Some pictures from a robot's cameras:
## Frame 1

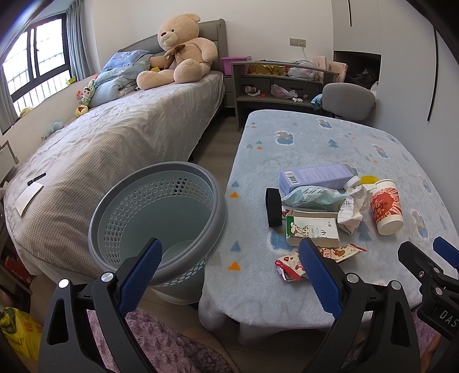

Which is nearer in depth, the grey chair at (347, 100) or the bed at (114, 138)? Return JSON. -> {"result": "bed"}
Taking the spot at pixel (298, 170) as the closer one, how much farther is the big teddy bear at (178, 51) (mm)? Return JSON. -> {"result_mm": 836}
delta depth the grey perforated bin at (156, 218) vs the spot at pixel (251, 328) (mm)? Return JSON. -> {"result_mm": 243}
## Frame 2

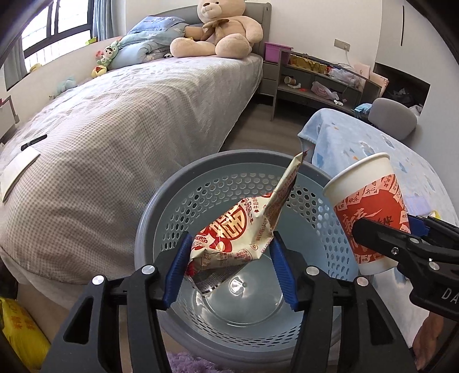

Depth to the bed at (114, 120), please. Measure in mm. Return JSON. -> {"result_mm": 266}
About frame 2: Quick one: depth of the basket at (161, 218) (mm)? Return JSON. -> {"result_mm": 190}
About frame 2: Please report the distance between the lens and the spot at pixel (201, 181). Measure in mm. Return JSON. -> {"result_mm": 244}
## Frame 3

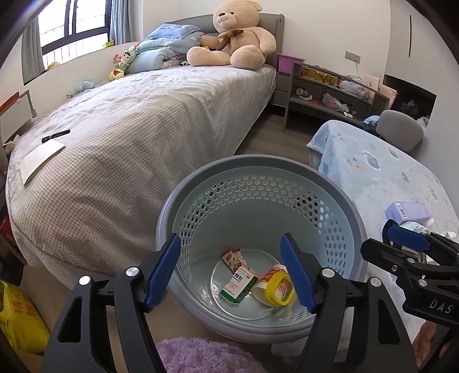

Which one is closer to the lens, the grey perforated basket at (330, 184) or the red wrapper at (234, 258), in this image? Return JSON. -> {"result": "grey perforated basket"}
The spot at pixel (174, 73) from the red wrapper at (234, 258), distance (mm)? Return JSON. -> {"result_mm": 969}
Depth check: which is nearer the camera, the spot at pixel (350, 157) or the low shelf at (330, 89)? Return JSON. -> {"result": "spot at pixel (350, 157)"}
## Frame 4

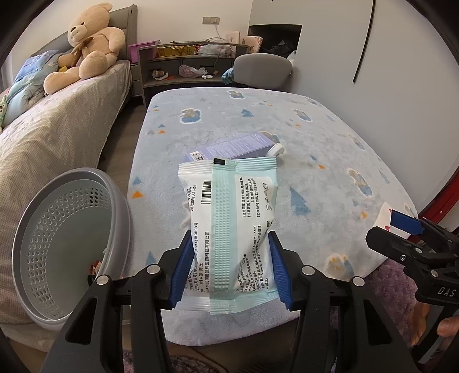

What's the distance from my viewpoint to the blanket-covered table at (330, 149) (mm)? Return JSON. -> {"result_mm": 382}
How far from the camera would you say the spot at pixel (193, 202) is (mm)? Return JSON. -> {"result_mm": 107}
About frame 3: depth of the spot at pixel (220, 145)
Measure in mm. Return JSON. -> {"result_mm": 708}
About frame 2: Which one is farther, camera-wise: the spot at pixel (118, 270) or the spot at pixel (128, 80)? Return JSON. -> {"result": "spot at pixel (128, 80)"}
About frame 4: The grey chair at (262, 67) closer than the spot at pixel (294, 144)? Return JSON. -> {"result": false}
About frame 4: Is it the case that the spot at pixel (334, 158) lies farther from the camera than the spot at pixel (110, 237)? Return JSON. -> {"result": true}
